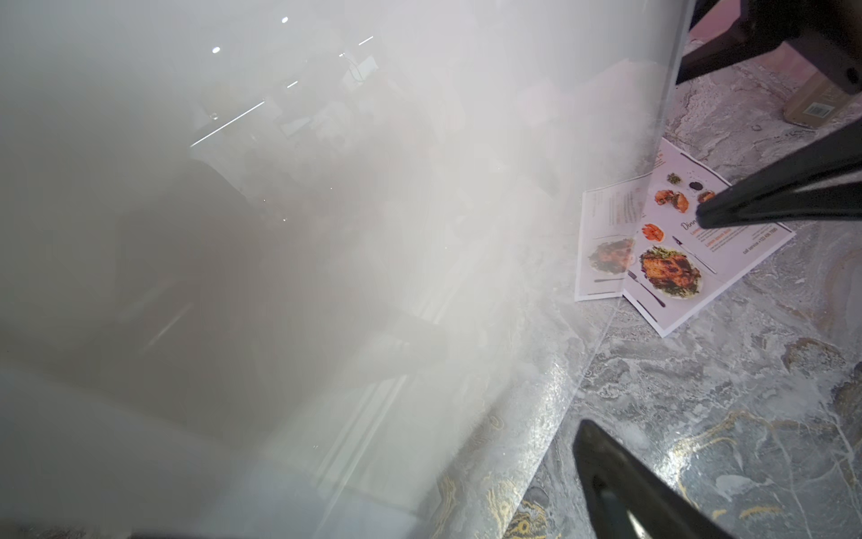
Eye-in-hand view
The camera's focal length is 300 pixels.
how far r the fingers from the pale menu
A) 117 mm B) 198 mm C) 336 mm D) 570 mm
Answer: C)
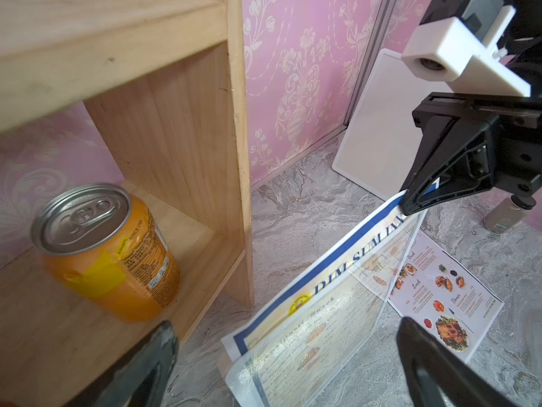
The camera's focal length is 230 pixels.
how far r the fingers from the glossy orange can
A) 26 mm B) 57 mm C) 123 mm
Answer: C)
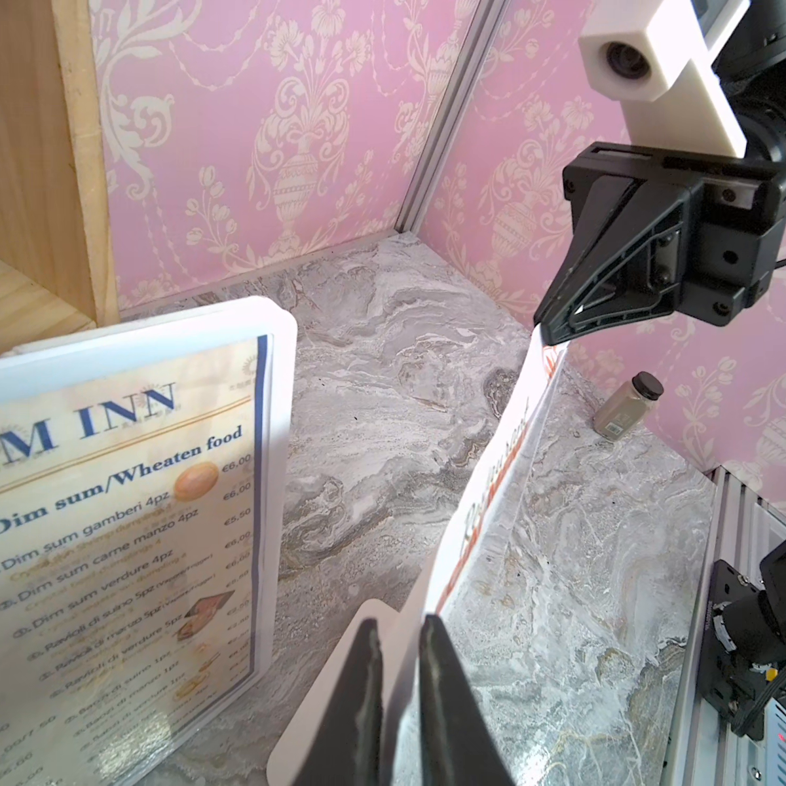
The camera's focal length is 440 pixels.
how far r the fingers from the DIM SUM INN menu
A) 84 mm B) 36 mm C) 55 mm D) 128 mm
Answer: D)
